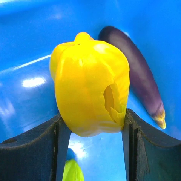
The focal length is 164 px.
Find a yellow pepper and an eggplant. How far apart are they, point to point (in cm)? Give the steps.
Yellow pepper: at (91, 83), depth ≈ 9.1 cm
Eggplant: at (141, 76), depth ≈ 25.2 cm
Difference across the image ≈ 6.7 cm
Depth difference = 25.2 - 9.1 = 16.1 cm
Straight-line distance = √(difference across the image² + depth difference²) = √(6.7² + 16.1²) = 17.4 cm
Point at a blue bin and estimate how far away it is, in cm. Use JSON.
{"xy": [2, 56], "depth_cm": 19.8}
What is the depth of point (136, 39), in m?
0.280
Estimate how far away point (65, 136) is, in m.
0.119
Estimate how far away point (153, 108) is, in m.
0.284
